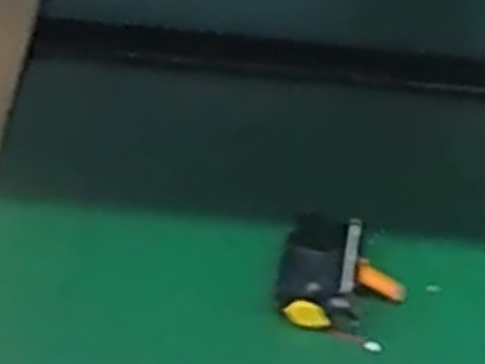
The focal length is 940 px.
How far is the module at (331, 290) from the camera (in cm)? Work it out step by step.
Endpoints: (281, 256), (405, 298)
Real span ≈ 8.4 cm
Span in the image = √((405 - 281)² + (298 - 256)²) = 131 px
Distance from the camera = focal length × real span / span in the image = 940 × 8.4 / 131 = 60.3 cm
